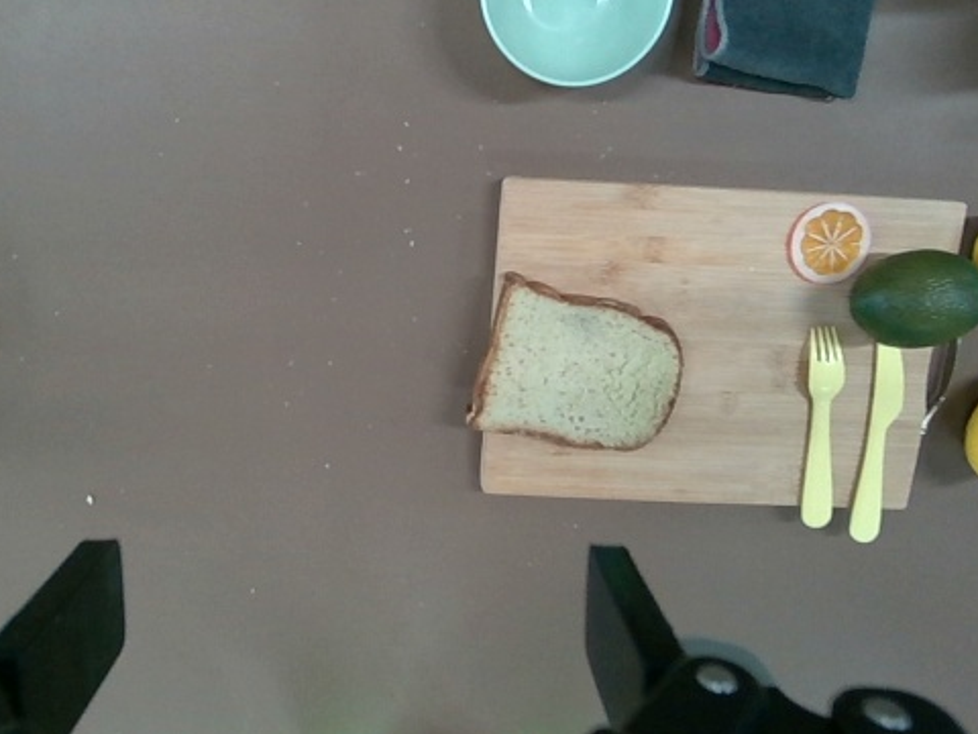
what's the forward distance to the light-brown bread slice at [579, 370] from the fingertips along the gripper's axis 15.4 inches
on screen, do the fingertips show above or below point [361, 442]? below
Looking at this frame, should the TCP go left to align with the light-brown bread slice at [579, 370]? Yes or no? no
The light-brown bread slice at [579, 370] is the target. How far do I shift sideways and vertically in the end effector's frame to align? right: 5.2 inches / down: 2.0 inches
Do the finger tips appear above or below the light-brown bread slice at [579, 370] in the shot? below
